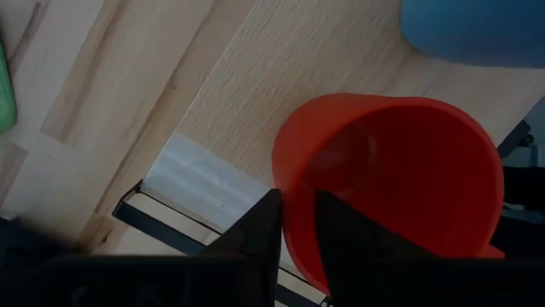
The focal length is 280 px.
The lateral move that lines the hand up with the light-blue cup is 3 inches to the right.
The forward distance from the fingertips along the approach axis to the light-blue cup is 1 inch.
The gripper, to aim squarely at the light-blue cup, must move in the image up.
